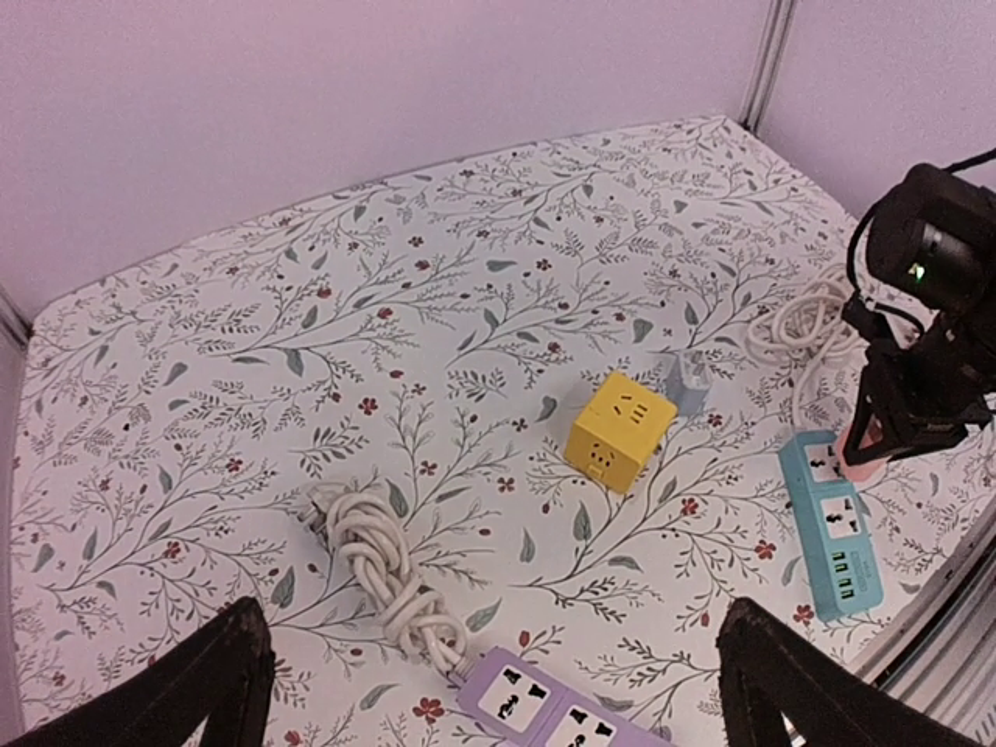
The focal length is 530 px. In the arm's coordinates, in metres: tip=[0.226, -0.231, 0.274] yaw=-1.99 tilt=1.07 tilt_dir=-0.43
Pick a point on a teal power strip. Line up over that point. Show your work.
Teal power strip: pixel (838, 553)
Spot straight below the gripper: (481, 686)
Error right in the image: about 0.271 m
Error up in the image: about 0.073 m
Image right, in the arm's axes = (cos(yaw), sin(yaw)) = (cos(-1.99), sin(-1.99)) = (-0.407, -0.913)
Image up, in the arm's axes = (-sin(yaw), cos(yaw)) = (0.913, -0.407)
Move = error right * image right + error up * image up = 0.271 * (-0.407, -0.913) + 0.073 * (0.913, -0.407) = (-0.044, -0.277) m
Goal = tip + move = (0.226, -0.231) + (-0.044, -0.277) = (0.182, -0.508) m
Distance to move = sqrt((-0.044)^2 + (-0.277)^2) = 0.280 m
Lined up before moving (within 0.02 m)? 0.280 >= 0.02, so no
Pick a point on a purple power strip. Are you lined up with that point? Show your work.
Purple power strip: pixel (506, 693)
Spot straight below the gripper: (481, 686)
Error right in the image: about 0.016 m
Error up in the image: about -0.004 m
Image right, in the arm's axes = (cos(yaw), sin(yaw)) = (cos(-1.99), sin(-1.99)) = (-0.407, -0.913)
Image up, in the arm's axes = (-sin(yaw), cos(yaw)) = (0.913, -0.407)
Move = error right * image right + error up * image up = 0.016 * (-0.407, -0.913) + (-0.004) * (0.913, -0.407) = (-0.010, -0.013) m
Goal = tip + move = (0.226, -0.231) + (-0.010, -0.013) = (0.216, -0.244) m
Distance to move = sqrt((-0.010)^2 + (-0.013)^2) = 0.016 m
Lined up (within 0.02 m)? 0.016 < 0.02, so yes
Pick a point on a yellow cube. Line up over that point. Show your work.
Yellow cube: pixel (617, 431)
Spot straight below the gripper: (481, 686)
Error right in the image: about 0.092 m
Error up in the image: about 0.168 m
Image right, in the arm's axes = (cos(yaw), sin(yaw)) = (cos(-1.99), sin(-1.99)) = (-0.407, -0.913)
Image up, in the arm's axes = (-sin(yaw), cos(yaw)) = (0.913, -0.407)
Move = error right * image right + error up * image up = 0.092 * (-0.407, -0.913) + 0.168 * (0.913, -0.407) = (0.116, -0.152) m
Goal = tip + move = (0.226, -0.231) + (0.116, -0.152) = (0.342, -0.383) m
Distance to move = sqrt(0.116^2 + (-0.152)^2) = 0.191 m
Lined up before moving (within 0.02 m)? 0.191 >= 0.02, so no
